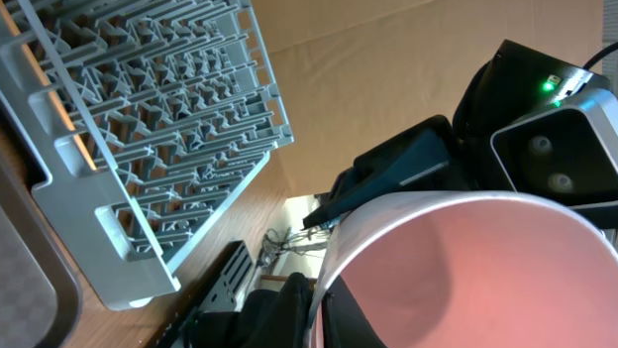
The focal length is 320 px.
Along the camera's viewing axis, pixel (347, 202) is 13.7 centimetres out.
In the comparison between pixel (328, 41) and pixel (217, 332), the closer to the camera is pixel (217, 332).
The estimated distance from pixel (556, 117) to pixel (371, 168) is 8.3 centimetres.
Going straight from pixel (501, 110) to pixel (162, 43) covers 45.9 centimetres.
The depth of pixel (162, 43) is 46.2 centimetres.
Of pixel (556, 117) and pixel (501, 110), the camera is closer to pixel (556, 117).
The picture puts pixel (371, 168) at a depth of 17.4 centimetres.
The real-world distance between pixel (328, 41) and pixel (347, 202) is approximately 72.8 centimetres.
